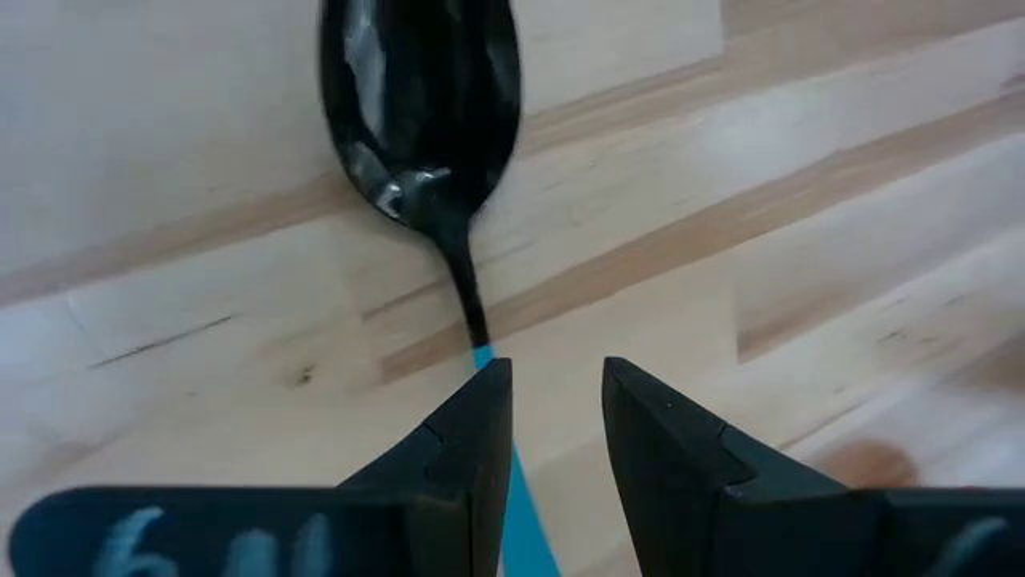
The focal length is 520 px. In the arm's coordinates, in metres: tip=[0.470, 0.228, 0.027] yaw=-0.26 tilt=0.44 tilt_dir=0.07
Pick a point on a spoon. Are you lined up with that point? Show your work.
Spoon: pixel (418, 55)
Where the gripper would land: (504, 340)
Gap right in the image ≈ -0.023 m
Gap up in the image ≈ 0.067 m
Image right, in the arm's axes = (cos(yaw), sin(yaw)) = (cos(-0.26), sin(-0.26)) = (0.966, -0.257)
Image up, in the arm's axes = (-sin(yaw), cos(yaw)) = (0.257, 0.966)
Move = gap right × image right + gap up × image up = -0.023 × (0.966, -0.257) + 0.067 × (0.257, 0.966) = (-0.005, 0.071) m
Goal = tip + move = (0.470, 0.228) + (-0.005, 0.071) = (0.465, 0.299) m
Length of the move = √((-0.005)² + 0.071²) = 0.071 m
Lined up (within 0.02 m)? 0.071 ≥ 0.02, so no
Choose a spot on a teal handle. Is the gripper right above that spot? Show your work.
Teal handle: pixel (518, 542)
Where the gripper would land: (504, 340)
Gap right in the image ≈ 0.005 m
Gap up in the image ≈ -0.066 m
Image right, in the arm's axes = (cos(yaw), sin(yaw)) = (cos(-0.26), sin(-0.26)) = (0.966, -0.257)
Image up, in the arm's axes = (-sin(yaw), cos(yaw)) = (0.257, 0.966)
Move = gap right × image right + gap up × image up = 0.005 × (0.966, -0.257) + (-0.066) × (0.257, 0.966) = (-0.012, -0.065) m
Goal = tip + move = (0.470, 0.228) + (-0.012, -0.065) = (0.458, 0.163) m
Length of the move = √((-0.012)² + (-0.065)²) = 0.066 m
Lined up (within 0.02 m)? 0.066 ≥ 0.02, so no
